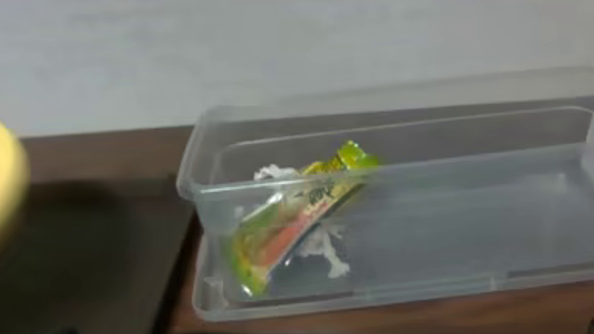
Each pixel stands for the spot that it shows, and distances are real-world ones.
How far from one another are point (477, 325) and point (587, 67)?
406 millimetres

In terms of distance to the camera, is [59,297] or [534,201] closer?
[59,297]

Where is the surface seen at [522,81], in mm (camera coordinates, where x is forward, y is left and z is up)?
(578, -265, 101)

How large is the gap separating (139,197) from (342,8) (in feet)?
0.96

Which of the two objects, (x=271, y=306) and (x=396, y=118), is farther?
(x=396, y=118)

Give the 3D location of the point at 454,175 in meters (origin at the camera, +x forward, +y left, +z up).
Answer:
(0.328, -0.104, -0.006)

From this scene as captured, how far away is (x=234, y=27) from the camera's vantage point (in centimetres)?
57.2

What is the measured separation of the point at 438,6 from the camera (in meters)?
0.55

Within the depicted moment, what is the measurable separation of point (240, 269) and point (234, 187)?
0.224ft

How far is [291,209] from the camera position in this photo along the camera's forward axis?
32.7cm

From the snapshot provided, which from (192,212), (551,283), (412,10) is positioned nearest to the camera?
(551,283)

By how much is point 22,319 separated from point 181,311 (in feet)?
0.37

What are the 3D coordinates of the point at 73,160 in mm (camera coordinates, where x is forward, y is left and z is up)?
(582, 253, 8)

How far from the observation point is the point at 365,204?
0.36 meters

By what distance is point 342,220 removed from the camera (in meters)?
0.36

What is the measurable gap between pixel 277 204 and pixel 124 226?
0.612 feet

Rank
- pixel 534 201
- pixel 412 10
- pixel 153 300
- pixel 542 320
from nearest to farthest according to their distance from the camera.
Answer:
pixel 542 320 < pixel 153 300 < pixel 534 201 < pixel 412 10

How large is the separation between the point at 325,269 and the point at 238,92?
0.31 m

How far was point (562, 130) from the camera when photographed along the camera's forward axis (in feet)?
1.33

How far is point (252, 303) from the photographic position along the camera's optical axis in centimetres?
34.0

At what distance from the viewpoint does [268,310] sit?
332 mm

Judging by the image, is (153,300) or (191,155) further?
(153,300)

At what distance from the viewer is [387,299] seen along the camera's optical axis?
12.95 inches
